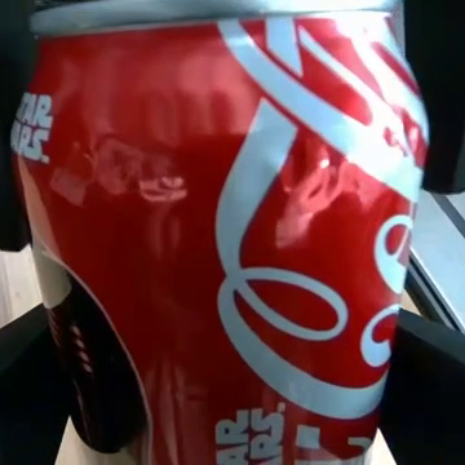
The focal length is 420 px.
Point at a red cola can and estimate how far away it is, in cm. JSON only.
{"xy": [220, 129], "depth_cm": 5.4}
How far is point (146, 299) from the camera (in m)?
0.060
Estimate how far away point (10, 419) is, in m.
0.065
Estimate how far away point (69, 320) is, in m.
0.067
